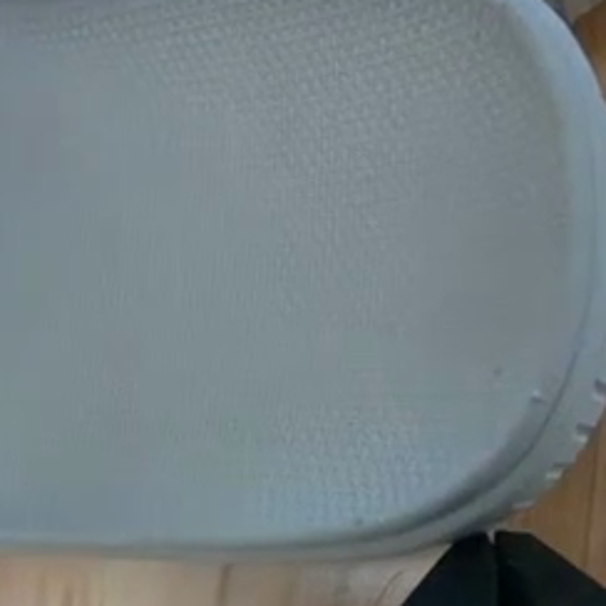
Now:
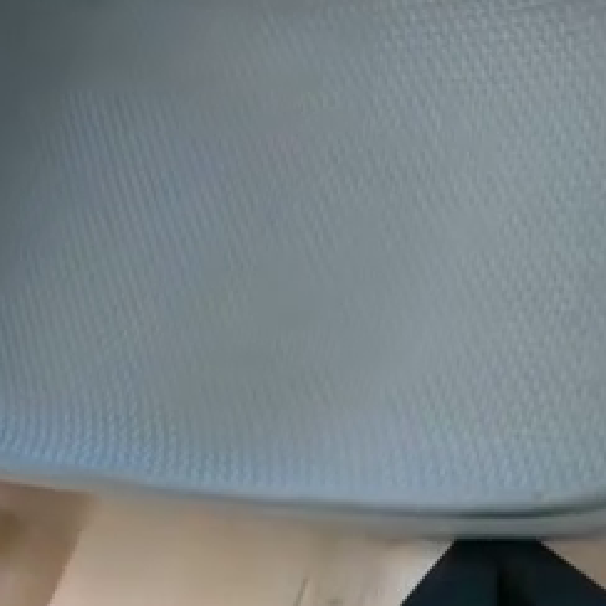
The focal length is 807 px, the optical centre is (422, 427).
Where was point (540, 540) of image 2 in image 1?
on the gripper
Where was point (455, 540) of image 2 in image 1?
on the gripper
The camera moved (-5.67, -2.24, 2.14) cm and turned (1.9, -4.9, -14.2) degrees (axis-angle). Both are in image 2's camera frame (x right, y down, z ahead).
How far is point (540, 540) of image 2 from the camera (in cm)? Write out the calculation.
Match in image 1: it moves with the camera, so can't triangulate
Estimated depth ~ 10.2 cm
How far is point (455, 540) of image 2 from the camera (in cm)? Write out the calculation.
Match in image 1: it moves with the camera, so can't triangulate
Estimated depth ~ 10.1 cm
